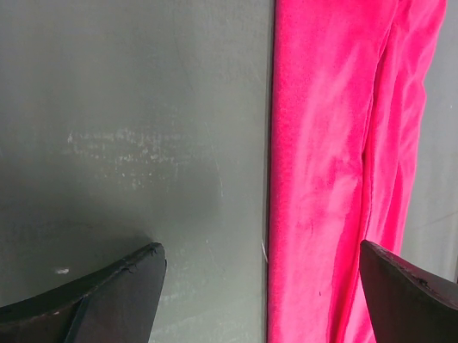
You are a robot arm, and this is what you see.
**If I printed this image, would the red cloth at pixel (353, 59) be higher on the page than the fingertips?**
yes

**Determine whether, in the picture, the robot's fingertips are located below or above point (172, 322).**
above

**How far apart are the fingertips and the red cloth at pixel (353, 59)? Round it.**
~15 centimetres

